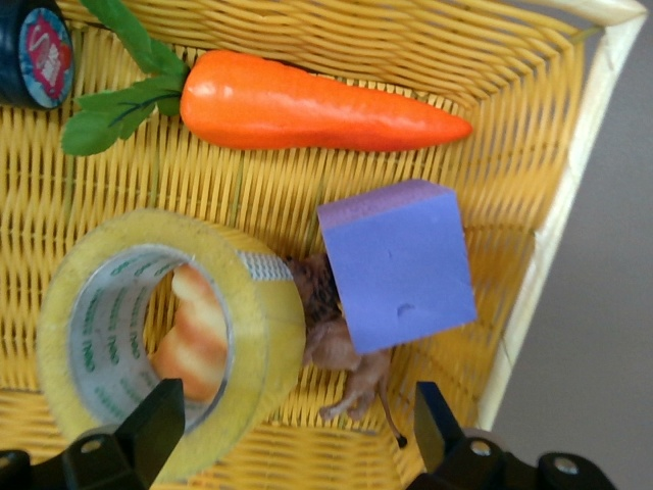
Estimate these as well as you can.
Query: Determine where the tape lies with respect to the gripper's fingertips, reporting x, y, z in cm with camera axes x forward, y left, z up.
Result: 5.1, 7.4, 1.1
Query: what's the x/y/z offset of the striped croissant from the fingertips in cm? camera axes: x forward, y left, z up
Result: 4.2, 6.0, 1.3
